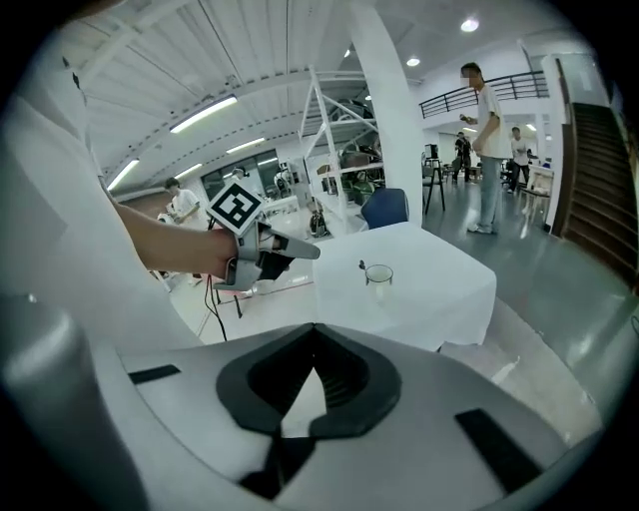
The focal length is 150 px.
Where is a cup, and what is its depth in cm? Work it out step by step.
Pixel: (377, 273)
Endpoints: (379, 264), (379, 302)
Span in pixels = 302 - 264 = 38 px
Physical span: about 11.3 cm
Depth = focal length * physical span / span in pixels = 150 * 11.3 / 38 = 44.6 cm
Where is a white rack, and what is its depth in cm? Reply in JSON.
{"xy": [337, 224], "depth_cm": 243.9}
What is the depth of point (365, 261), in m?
0.635
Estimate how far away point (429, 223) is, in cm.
169.5
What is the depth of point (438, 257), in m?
0.525
